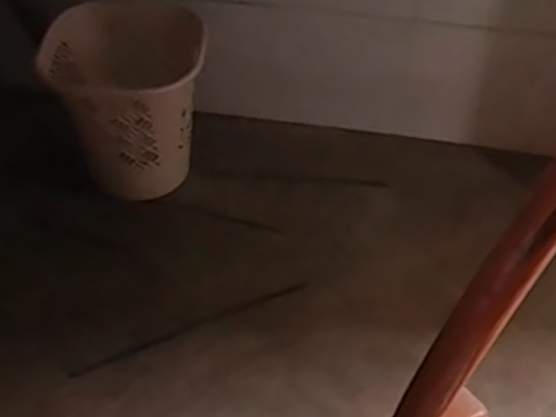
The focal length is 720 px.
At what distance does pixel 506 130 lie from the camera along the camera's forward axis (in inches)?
51.72

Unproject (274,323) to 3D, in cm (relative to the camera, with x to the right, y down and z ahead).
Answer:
(-0.6, 17.9, 111.7)

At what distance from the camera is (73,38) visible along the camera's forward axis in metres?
1.237

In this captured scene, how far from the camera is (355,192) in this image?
131.2 cm

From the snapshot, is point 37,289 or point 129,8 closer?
point 129,8

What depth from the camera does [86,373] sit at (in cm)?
107.0

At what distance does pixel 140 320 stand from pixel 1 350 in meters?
0.217

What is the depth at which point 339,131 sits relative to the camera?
1520 mm

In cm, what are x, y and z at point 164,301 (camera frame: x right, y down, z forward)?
(-18.2, 14.9, 115.7)

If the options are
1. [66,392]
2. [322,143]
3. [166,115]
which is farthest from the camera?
[322,143]

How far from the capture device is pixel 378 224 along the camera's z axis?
123.5cm

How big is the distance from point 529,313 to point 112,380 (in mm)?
660

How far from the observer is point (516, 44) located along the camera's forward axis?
120.8 cm

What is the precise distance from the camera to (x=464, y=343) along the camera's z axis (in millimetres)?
573

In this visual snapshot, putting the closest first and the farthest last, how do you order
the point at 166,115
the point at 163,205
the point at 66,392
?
the point at 66,392 → the point at 166,115 → the point at 163,205

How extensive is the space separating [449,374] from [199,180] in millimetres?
853

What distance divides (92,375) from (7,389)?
0.410ft

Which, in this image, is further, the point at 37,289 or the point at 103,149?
the point at 37,289

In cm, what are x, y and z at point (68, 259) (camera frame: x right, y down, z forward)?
(-40.4, 9.9, 138.1)

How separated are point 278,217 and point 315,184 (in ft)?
0.354

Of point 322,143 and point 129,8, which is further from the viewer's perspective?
point 322,143

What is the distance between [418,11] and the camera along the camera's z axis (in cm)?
124.7

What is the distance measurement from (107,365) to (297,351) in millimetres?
286
